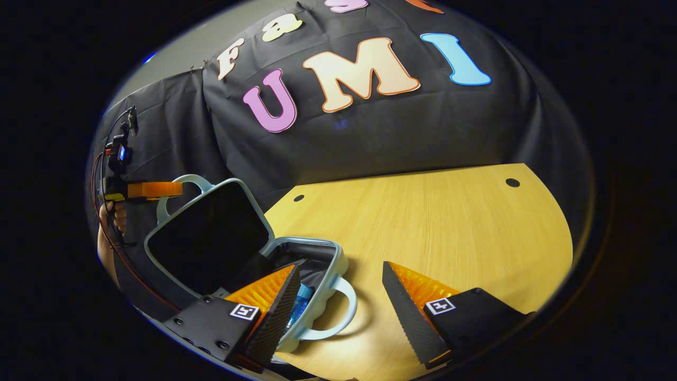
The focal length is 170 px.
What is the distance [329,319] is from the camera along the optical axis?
0.248 metres

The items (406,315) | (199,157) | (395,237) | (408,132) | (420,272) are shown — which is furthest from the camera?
(199,157)

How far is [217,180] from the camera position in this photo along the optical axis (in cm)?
86.9

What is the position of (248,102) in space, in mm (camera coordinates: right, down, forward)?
(-442, -519, 633)

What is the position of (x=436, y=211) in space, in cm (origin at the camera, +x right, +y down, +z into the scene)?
(27.5, 5.1, 41.7)

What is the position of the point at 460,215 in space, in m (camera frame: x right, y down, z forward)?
(0.327, 0.062, 0.365)

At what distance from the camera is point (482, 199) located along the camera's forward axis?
37.0cm

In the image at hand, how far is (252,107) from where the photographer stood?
642 millimetres

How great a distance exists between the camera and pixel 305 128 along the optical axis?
650 millimetres

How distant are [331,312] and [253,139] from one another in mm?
890

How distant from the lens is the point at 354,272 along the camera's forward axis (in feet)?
1.129

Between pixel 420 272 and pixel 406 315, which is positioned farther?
pixel 420 272

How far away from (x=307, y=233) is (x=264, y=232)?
0.491 ft

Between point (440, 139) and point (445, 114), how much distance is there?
0.380ft

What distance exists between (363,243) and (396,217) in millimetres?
129

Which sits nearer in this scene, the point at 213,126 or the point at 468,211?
the point at 468,211

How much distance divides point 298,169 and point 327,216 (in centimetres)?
35.4

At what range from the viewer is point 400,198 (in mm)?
528

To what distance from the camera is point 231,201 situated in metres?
0.341

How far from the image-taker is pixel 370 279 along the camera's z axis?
1.033 feet

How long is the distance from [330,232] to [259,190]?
67.6 cm

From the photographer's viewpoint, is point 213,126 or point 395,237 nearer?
point 395,237

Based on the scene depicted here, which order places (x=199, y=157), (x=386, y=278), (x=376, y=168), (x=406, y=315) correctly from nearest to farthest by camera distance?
(x=406, y=315) < (x=386, y=278) < (x=376, y=168) < (x=199, y=157)
